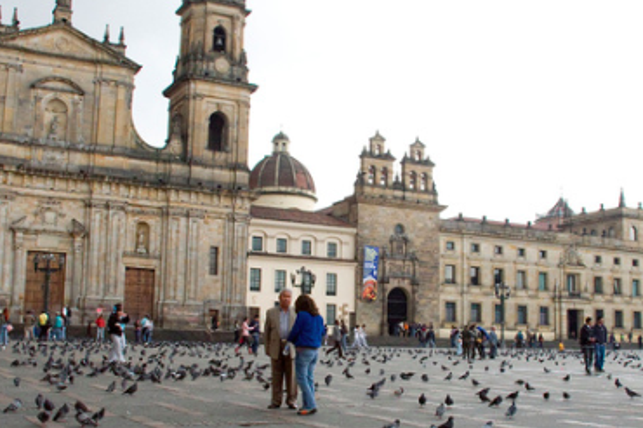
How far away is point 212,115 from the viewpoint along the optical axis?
168ft

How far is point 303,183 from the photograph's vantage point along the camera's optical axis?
2793 inches

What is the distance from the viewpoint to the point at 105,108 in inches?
1910

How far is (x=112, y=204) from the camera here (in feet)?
154

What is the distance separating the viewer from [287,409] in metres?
10.7

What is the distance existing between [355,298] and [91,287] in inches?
859

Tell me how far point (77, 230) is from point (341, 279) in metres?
21.4

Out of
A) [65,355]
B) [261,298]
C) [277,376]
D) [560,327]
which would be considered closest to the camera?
[277,376]

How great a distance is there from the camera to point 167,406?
10735 millimetres

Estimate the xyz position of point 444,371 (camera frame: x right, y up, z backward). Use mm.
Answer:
(3205, -4112, -20713)

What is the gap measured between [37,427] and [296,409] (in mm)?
3386

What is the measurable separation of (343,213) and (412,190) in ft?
19.4

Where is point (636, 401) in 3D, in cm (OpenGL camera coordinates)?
(524, -310, -1295)

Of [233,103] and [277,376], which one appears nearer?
[277,376]

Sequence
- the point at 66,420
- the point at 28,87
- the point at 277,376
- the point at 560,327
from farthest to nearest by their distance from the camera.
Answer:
the point at 560,327 > the point at 28,87 > the point at 277,376 > the point at 66,420

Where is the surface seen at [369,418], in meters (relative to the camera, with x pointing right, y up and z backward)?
(0.59, -2.51, -9.78)

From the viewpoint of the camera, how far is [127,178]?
47.7m

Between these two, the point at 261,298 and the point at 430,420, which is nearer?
the point at 430,420

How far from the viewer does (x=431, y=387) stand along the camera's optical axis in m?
15.5

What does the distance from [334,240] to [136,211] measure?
18.0m

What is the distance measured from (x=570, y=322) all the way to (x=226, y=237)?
124 feet

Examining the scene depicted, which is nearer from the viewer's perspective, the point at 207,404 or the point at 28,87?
the point at 207,404

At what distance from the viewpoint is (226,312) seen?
157 feet
